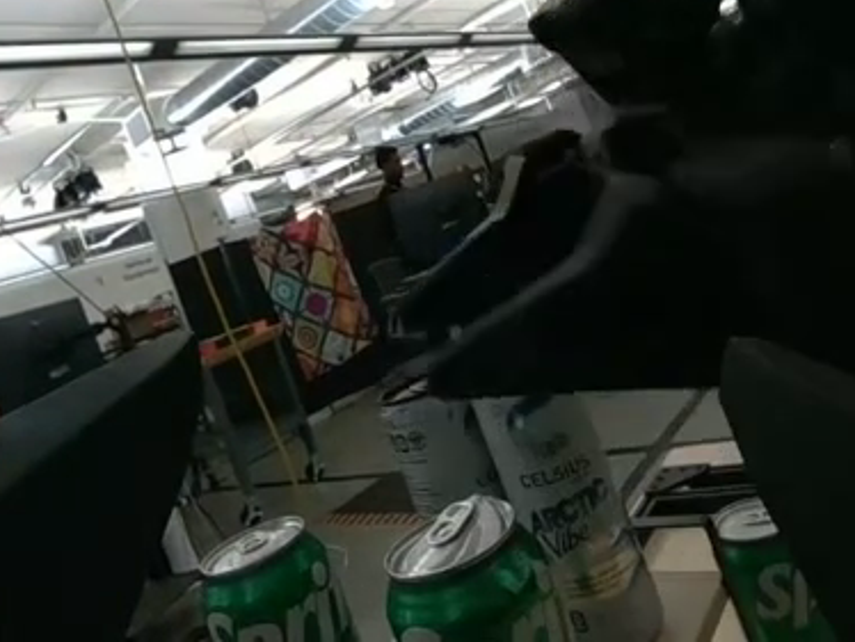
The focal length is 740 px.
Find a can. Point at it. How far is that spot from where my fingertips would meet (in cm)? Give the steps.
Where the fingertips would meet: at (466, 366), depth: about 11.0 cm
Can: at (270, 586), depth: about 33.8 cm
Ahead = object depth - fingertip depth = 33.8 - 11.0 = 22.8 cm
Right of the fingertips: about -6.8 cm
Down from the fingertips: about 14.1 cm
Total distance = sqrt(ahead^2 + right^2 + down^2) = sqrt(22.8^2 + (-6.8)^2 + 14.1^2) = 27.7 cm
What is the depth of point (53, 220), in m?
4.78
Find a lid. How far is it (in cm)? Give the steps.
Location: (469, 531)
Edge pixels: (394, 579), (506, 505)
Span in the image = sqrt((506 - 394)^2 + (579 - 505)^2) = 134 px
Actual span: about 5.3 cm
Depth = focal length * actual span / span in the image = 740 * 5.3 / 134 = 29.3 cm
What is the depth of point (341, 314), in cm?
560.3
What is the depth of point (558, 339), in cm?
19.5
